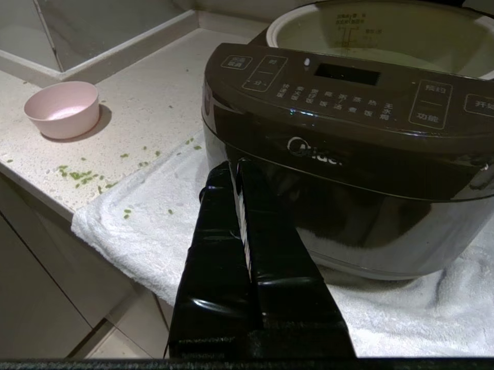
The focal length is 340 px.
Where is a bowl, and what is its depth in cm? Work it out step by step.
Position in the image: (64, 103)
Edge pixels: (27, 116), (98, 105)
Apparent span = sqrt((98 - 27)**2 + (116 - 105)**2) = 72 px
Actual span ~ 12.0 cm
Depth = focal length * actual span / apparent span = 340 * 12.0 / 72 = 56.7 cm
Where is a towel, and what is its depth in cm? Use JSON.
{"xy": [459, 312], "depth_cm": 29.7}
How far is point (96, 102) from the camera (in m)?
0.533
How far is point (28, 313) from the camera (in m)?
0.814
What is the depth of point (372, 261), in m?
0.269
